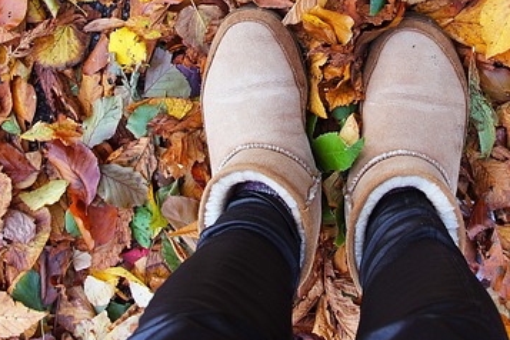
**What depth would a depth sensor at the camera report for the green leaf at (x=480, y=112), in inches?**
31.0

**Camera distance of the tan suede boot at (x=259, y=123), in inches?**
30.1

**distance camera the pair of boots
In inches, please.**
29.7

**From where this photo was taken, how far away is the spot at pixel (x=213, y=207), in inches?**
27.8

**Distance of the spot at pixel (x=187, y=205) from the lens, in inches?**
31.1

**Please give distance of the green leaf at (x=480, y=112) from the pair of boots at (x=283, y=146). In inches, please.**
7.8

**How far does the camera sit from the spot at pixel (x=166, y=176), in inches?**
31.5

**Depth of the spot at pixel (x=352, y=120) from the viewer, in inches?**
30.9

